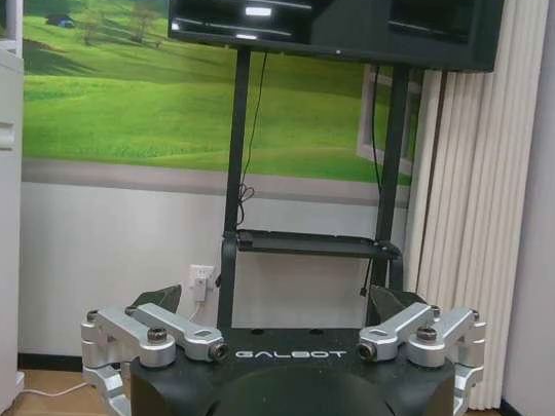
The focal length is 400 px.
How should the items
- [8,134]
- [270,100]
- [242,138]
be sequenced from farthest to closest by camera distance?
1. [270,100]
2. [242,138]
3. [8,134]

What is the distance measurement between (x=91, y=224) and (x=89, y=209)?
0.055 meters

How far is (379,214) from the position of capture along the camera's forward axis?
4.553ft

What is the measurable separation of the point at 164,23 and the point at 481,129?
1102 millimetres

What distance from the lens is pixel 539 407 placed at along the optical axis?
133.4 centimetres

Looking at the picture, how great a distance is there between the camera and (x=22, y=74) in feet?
3.483

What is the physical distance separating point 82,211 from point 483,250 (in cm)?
138.5

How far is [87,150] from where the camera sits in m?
1.350

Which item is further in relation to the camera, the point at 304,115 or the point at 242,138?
the point at 304,115

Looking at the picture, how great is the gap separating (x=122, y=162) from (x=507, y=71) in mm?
1308

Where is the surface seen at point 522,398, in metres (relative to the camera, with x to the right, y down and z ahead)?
(0.825, 0.642, 1.402)

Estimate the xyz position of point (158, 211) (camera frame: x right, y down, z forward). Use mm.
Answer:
(-421, 11, 1405)

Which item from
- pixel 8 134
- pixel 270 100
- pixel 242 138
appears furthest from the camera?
pixel 270 100

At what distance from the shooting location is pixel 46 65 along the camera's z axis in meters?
1.298

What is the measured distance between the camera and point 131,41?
1.317 m

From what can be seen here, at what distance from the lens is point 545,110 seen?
1342 mm

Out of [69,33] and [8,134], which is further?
[69,33]

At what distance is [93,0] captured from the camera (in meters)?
1.286

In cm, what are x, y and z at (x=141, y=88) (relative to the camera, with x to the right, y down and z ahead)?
(-46.6, -40.7, 134.1)

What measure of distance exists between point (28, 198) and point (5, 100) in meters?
0.465

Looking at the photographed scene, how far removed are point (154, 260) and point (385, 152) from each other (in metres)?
0.889

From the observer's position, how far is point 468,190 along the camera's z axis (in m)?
1.371
